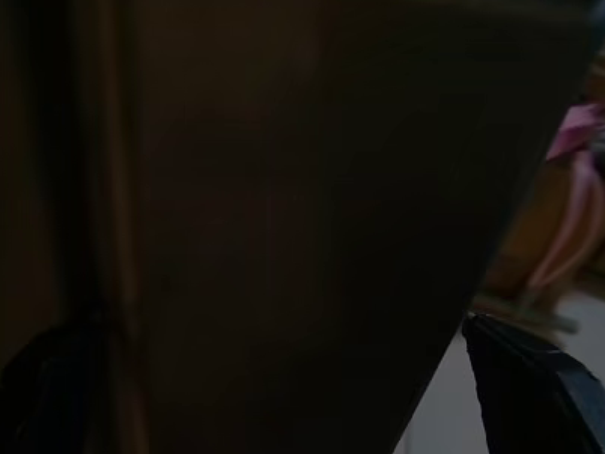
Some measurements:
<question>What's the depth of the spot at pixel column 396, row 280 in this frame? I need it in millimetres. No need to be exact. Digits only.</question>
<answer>87</answer>
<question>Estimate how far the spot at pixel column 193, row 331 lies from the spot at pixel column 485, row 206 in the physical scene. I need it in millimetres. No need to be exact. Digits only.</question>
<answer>47</answer>
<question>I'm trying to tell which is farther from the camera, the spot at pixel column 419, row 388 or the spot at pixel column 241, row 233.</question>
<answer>spot at pixel column 419, row 388</answer>
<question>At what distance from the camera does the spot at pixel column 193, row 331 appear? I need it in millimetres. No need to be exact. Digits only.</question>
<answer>94</answer>
